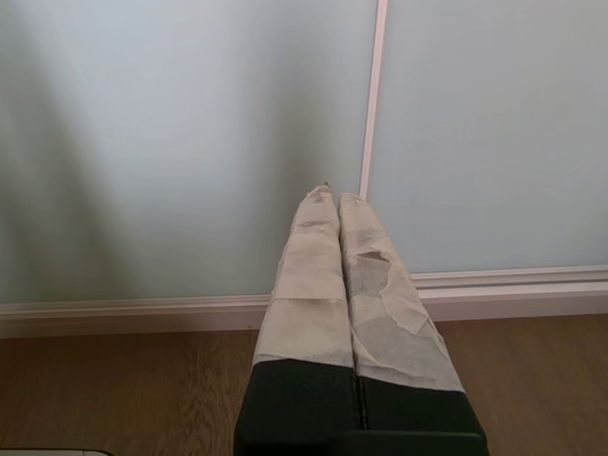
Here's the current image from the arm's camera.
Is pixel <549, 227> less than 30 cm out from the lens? no
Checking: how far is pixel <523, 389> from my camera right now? 82.4 cm
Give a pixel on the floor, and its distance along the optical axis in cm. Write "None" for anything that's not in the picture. <117, 389>, 83.6 cm
